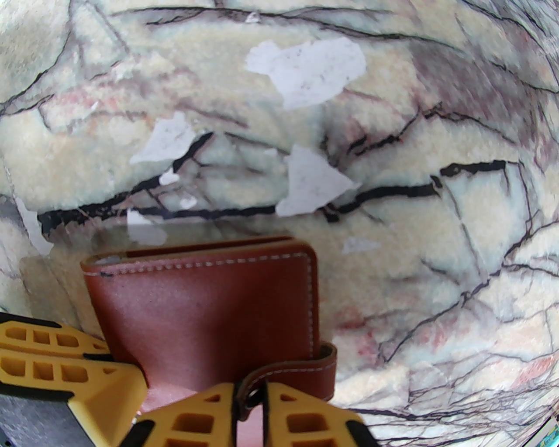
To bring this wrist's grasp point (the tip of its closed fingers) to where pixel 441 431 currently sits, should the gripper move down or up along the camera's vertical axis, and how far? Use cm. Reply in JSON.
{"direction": "down", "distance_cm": 7.8}

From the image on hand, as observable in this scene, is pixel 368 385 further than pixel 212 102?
Yes

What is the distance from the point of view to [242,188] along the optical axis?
87mm

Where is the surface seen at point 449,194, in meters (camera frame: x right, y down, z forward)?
(0.067, -0.011, 0.082)

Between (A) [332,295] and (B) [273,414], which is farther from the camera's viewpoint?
(A) [332,295]

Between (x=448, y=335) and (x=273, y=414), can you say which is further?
(x=448, y=335)

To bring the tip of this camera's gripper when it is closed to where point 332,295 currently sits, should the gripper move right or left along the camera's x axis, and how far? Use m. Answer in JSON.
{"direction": "right", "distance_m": 0.024}

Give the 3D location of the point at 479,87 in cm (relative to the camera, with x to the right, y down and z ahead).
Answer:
(8.4, -5.1, 7.1)

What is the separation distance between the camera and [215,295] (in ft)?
0.27

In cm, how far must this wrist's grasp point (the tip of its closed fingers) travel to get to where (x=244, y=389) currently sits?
1.1

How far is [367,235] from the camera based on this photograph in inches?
3.46

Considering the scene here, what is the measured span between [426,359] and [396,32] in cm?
12.7

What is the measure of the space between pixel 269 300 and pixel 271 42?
0.08 meters

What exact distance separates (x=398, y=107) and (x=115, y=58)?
9.5cm

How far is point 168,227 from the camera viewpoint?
9.2 cm

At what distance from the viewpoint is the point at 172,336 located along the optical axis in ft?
0.28

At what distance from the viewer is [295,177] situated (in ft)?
0.28

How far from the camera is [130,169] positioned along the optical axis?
0.09m

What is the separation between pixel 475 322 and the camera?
93 millimetres

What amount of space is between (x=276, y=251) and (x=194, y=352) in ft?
0.14

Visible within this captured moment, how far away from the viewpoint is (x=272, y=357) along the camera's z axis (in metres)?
0.09

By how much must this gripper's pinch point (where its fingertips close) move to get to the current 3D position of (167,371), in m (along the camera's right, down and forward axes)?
(-0.032, 0.002, 0.000)

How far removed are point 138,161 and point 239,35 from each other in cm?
5.2

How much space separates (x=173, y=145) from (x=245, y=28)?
0.04 metres

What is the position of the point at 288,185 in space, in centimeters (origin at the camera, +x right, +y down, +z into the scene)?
(1.1, -1.2, 8.6)
